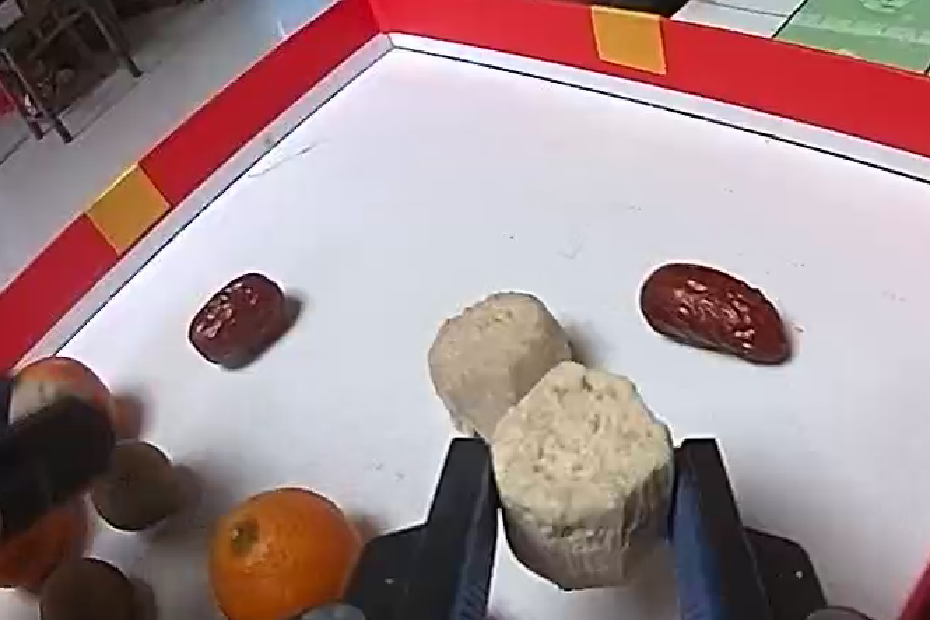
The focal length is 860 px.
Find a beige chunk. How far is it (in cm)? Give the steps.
Position in the image: (497, 347)
Edge pixels: (443, 402), (543, 303)
Apparent size = sqrt((543 - 443)**2 + (402 - 303)**2) = 141 px
Real size ~ 2.8 cm
Distance from the camera = focal length * real size / apparent size = 860 * 2.8 / 141 = 17.1 cm
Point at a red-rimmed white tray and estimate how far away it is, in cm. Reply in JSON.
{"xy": [427, 153], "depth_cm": 26.2}
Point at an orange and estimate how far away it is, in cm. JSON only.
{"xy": [287, 550], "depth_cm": 14.2}
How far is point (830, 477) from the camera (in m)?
0.150
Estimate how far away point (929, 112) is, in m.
0.184
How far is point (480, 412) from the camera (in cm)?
16.7
